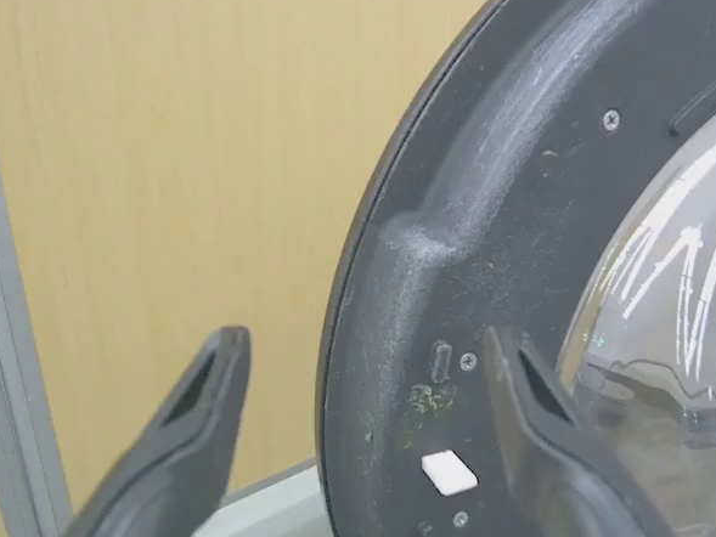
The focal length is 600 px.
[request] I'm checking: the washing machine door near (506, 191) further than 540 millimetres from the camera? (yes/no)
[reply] No.
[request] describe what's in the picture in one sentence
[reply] Two gripper fingers reach toward a worn dark grey ring with screws and a clear center, which looks like an open washing machine door, in front of a light wood-grain panel.
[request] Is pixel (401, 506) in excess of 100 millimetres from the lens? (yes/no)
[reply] Yes.
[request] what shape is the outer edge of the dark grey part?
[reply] It's a curved arc, like part of a circle.
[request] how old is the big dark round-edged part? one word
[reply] Unknown
